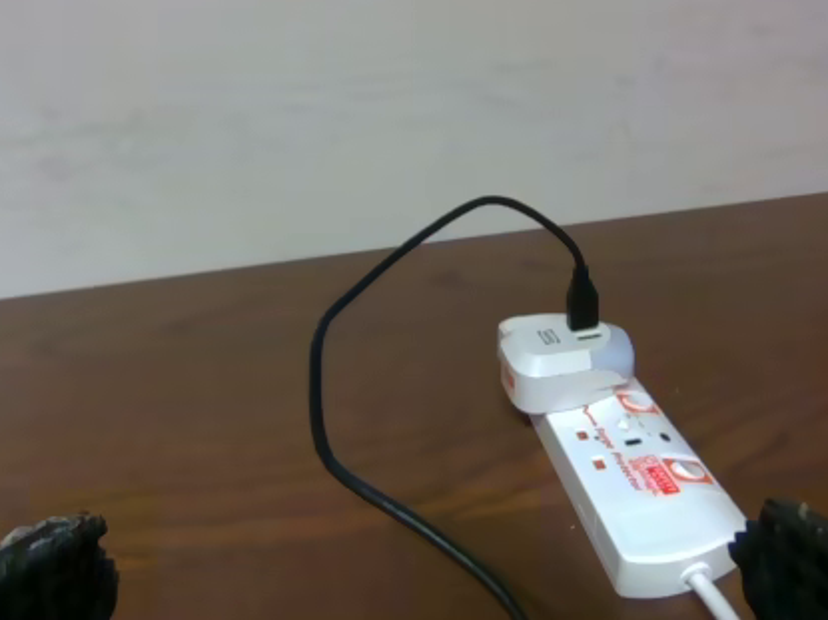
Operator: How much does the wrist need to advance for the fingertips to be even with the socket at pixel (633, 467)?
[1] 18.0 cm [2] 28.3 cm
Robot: 1
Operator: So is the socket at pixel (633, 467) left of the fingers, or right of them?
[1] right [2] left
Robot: 1
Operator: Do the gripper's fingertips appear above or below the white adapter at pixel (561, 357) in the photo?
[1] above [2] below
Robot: 2
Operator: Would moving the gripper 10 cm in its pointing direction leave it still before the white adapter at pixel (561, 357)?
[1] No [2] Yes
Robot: 2
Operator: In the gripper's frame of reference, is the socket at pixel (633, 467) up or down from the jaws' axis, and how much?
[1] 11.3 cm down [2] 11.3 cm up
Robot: 1
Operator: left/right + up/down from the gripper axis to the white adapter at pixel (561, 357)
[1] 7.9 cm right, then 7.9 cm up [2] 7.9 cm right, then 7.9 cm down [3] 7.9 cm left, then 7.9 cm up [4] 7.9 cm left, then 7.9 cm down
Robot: 2
